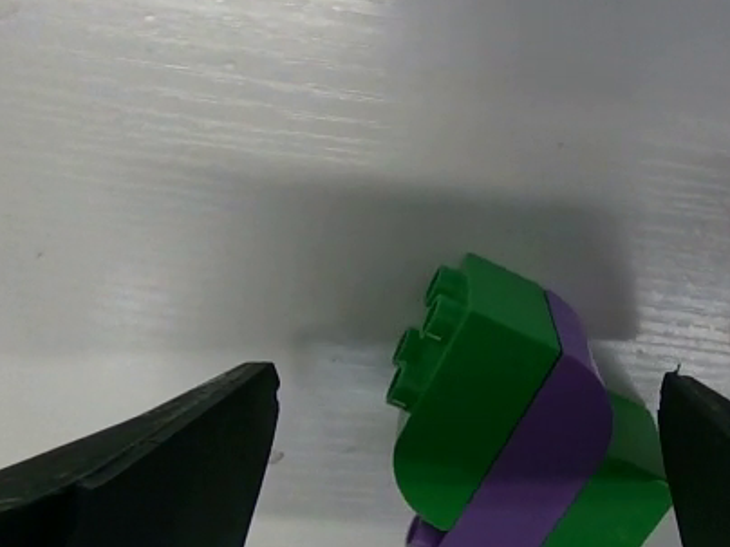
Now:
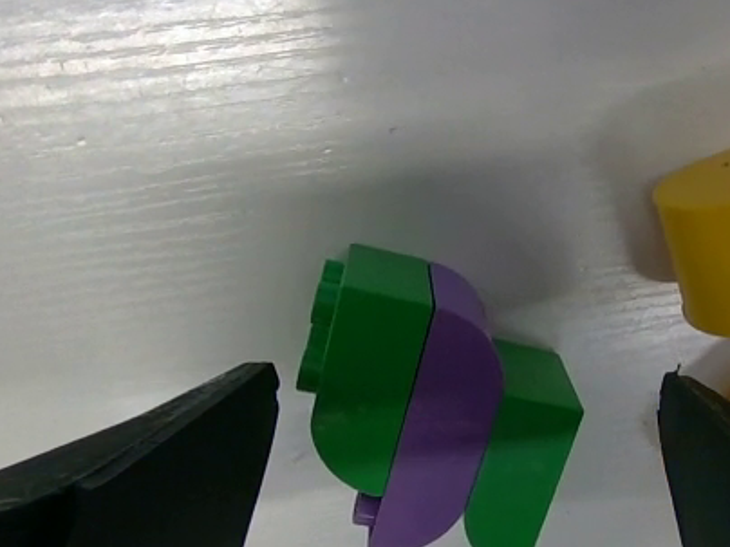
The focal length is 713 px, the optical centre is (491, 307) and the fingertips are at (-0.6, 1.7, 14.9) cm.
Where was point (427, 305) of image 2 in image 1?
[553, 348]
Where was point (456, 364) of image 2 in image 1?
[567, 413]
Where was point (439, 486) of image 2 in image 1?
[509, 533]
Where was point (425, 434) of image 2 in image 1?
[512, 477]
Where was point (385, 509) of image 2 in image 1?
[447, 544]
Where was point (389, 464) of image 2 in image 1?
[466, 500]
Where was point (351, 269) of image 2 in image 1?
[475, 288]
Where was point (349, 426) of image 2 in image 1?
[435, 454]
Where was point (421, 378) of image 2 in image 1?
[526, 420]
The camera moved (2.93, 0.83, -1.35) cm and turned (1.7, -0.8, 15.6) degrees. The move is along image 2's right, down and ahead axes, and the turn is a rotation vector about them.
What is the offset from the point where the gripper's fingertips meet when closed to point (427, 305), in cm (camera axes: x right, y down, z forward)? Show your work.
Match in image 1: (553, 348)
Lens distortion: small
Corrected for the turn = (553, 348) rotated by (-1.7, 0.8, -15.6) degrees = (575, 349)
Disparity in x = 575 - 427 = 148 px
Pixels from centre = 575 - 491 = 84 px
Depth = (focal length * move right - pixels from centre * move ahead) / disparity = (713 * 2.93 - 84 * (-1.35)) / 148 = (2089.09 - (-113.4)) / 148 = 2202.49 / 148 = 14.9 cm
Right of the camera = (x - centre x) * depth / focal length = (427 - 491) * 14.9 / 713 = -1.3 cm
Down from the camera = (y - centre y) * depth / focal length = (305 - 307) * 14.9 / 713 = 0.0 cm
Offset = (right, down, depth) - fingertips = (-1.3, 0.0, 14.9) - (-0.6, 1.7, 14.9) = (-0.7, -1.7, 0.0) cm
Between the fingers? maybe
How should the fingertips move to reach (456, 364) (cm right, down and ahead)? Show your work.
Match in image 1: (567, 413)
Lens distortion: small
Corrected for the turn = (567, 413) rotated by (-1.7, 0.8, -15.6) degrees = (606, 409)
Disparity in x = 606 - 456 = 150 px
Pixels from centre = 606 - 491 = 115 px
Depth = (focal length * move right - pixels from centre * move ahead) / disparity = (713 * 2.93 - 115 * (-1.35)) / 150 = (2089.09 - (-155.25)) / 150 = 2244.34 / 150 = 15.0 cm
Right of the camera = (x - centre x) * depth / focal length = (456 - 491) * 15.0 / 713 = -0.7 cm
Down from the camera = (y - centre y) * depth / focal length = (364 - 307) * 15.0 / 713 = 1.2 cm
Offset = (right, down, depth) - fingertips = (-0.7, 1.2, 15.0) - (-0.6, 1.7, 14.9) = (-0.1, -0.5, 0.1) cm
Between the fingers? yes
